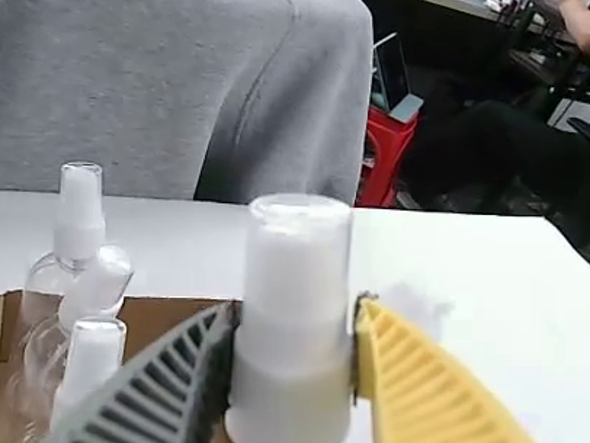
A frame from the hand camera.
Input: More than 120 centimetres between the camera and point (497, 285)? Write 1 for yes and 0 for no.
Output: 0
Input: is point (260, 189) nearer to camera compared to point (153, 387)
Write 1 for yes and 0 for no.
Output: 0
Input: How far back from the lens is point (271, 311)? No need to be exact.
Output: Relative to the camera, point (271, 311) sits at a depth of 12 centimetres.
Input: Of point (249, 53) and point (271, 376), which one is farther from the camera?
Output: Comparing how far point (271, 376) and point (249, 53) are from the camera, the farther is point (249, 53).
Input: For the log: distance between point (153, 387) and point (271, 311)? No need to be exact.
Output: The real-world distance between point (153, 387) and point (271, 311) is approximately 3 centimetres.
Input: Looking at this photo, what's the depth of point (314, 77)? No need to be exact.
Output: Relative to the camera, point (314, 77) sits at a depth of 58 centimetres.
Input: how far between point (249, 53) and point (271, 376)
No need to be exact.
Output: As the crow flies, point (249, 53) to point (271, 376) is 44 centimetres.
